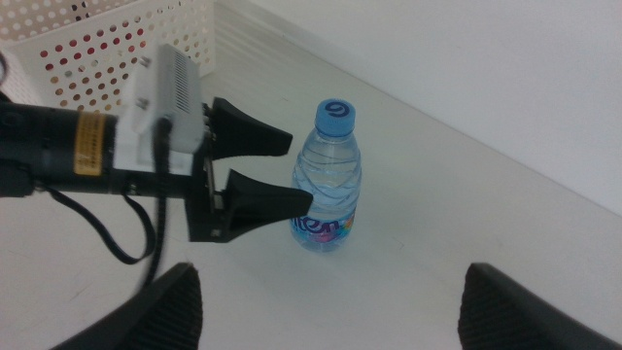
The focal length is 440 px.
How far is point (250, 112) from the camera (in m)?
0.596
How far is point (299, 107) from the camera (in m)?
0.609
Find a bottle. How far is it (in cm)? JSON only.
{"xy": [328, 185], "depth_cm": 36.2}
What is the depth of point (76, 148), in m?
0.256
